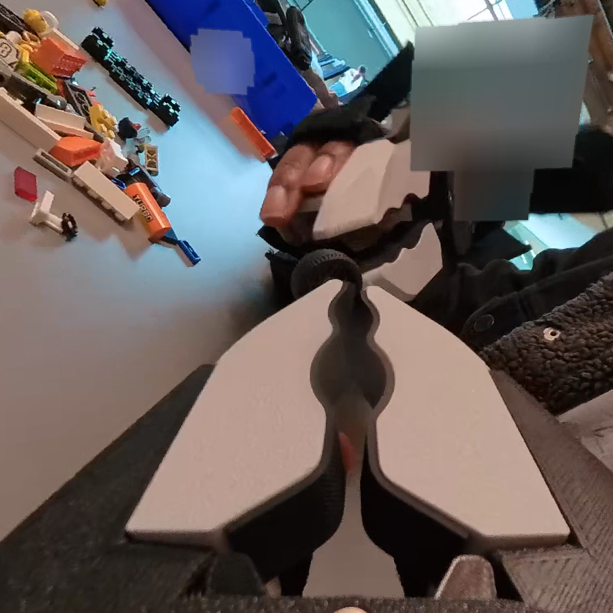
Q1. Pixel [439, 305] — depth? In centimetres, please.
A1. ~41.1 cm

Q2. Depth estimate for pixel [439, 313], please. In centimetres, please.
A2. ~41.6 cm

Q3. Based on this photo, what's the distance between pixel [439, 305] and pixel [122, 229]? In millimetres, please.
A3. ~272 mm

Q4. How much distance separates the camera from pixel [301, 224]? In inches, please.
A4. ~8.2 in

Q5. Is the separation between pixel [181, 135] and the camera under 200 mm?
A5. No

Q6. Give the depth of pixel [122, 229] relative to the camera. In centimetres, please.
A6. ~25.7 cm

